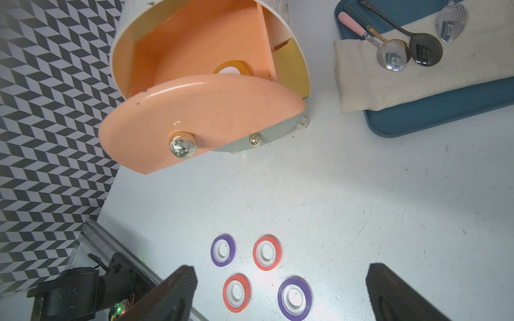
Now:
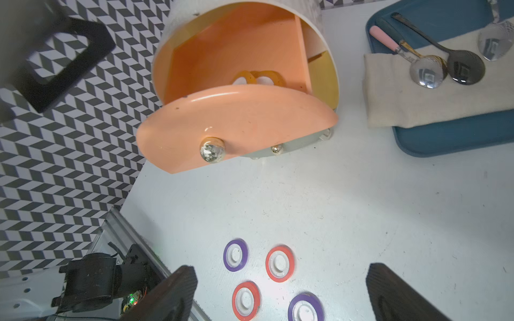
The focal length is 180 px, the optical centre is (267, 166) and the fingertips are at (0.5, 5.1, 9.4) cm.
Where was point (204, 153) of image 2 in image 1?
[174, 149]
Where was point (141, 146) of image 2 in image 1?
[106, 147]
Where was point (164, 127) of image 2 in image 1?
[126, 124]
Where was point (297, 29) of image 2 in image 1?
[259, 16]
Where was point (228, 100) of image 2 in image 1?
[191, 92]
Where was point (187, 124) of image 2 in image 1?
[151, 120]
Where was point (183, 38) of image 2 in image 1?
[144, 31]
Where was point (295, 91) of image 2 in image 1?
[259, 79]
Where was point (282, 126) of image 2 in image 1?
[251, 116]
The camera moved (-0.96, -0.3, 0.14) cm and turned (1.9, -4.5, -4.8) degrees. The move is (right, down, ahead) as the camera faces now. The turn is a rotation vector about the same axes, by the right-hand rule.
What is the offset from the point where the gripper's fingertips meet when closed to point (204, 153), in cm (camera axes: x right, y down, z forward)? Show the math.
In image 1: (174, 149)
Lens distortion: small
Corrected for the turn = (174, 149) rotated by (-1.9, 4.5, 4.8) degrees = (193, 149)
Shift in x = 193 - 204 = -11 px
Pixels from centre = 193 - 267 = -74 px
Depth = (focal length · move right - pixels from centre · move ahead) / shift = (180 · (-0.96) - (-74) · 0.14) / (-11) = (-172.8 - (-10.36)) / (-11) = -162.44 / (-11) = 14.8 cm
Right of the camera = (x - centre x) · depth / focal length = (204 - 267) · 14.8 / 180 = -5.2 cm
Down from the camera = (y - centre y) · depth / focal length = (153 - 166) · 14.8 / 180 = -1.1 cm
From the fingertips = (right, down, depth) - fingertips = (-5.2, -1.1, 14.8) - (0.5, 5.1, 9.4) = (-5.7, -6.2, 5.4) cm
If I closed now, would that point be between the fingertips? no
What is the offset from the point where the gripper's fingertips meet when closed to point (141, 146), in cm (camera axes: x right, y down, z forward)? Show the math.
In image 1: (106, 147)
Lens distortion: small
Corrected for the turn = (106, 147) rotated by (-1.9, 4.5, 4.8) degrees = (132, 142)
Shift in x = 132 - 141 = -9 px, too small to triangulate
Estimated depth ≈ 16.8 cm
Right of the camera = (x - centre x) · depth / focal length = (141 - 267) · 16.8 / 180 = -11.8 cm
Down from the camera = (y - centre y) · depth / focal length = (146 - 166) · 16.8 / 180 = -1.9 cm
From the fingertips = (right, down, depth) - fingertips = (-11.8, -1.9, 16.8) - (0.5, 5.1, 9.4) = (-12.3, -7.0, 7.4) cm
If I closed now, would that point be between the fingertips? no
